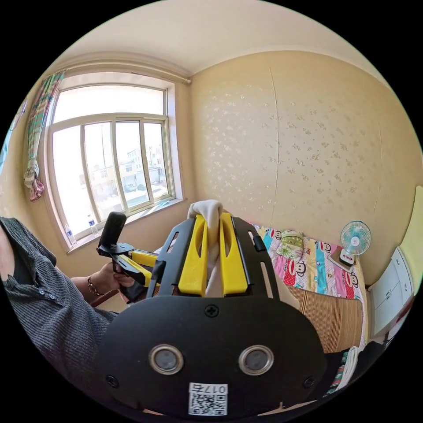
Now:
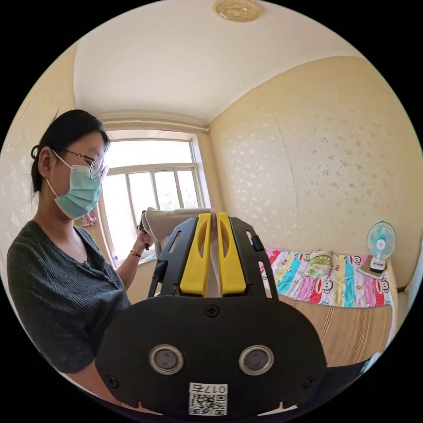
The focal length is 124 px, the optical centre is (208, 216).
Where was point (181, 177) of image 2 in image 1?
[147, 131]
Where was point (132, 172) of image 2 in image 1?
[90, 122]
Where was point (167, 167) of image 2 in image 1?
[132, 117]
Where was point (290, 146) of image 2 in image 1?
[283, 118]
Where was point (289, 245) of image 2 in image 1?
[260, 220]
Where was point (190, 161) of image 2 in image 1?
[160, 112]
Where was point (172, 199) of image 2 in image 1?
[135, 158]
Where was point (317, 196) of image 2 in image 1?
[300, 177]
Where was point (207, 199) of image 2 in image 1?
[175, 159]
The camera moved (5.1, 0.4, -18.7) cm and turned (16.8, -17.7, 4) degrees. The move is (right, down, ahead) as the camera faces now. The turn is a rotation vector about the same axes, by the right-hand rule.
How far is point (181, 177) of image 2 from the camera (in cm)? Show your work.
In image 1: (147, 131)
Lens distortion: too large to triangulate
Depth ≈ 178.8 cm
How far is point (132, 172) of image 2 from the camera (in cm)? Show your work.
In image 1: (90, 122)
Lens distortion: too large to triangulate
Depth ≈ 134.2 cm
